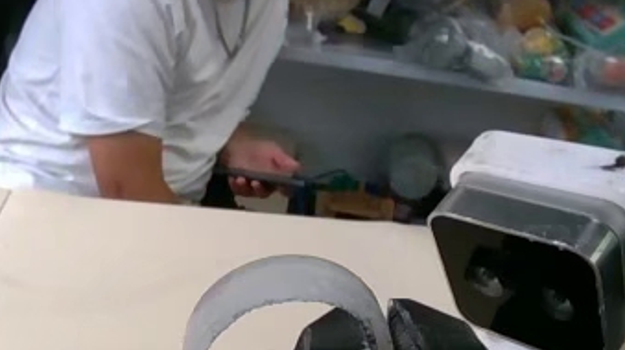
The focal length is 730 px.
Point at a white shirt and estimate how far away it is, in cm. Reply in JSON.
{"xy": [117, 52], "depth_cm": 84.4}
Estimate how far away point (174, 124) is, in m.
0.96
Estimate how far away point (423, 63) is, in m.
1.50
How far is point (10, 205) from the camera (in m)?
0.59
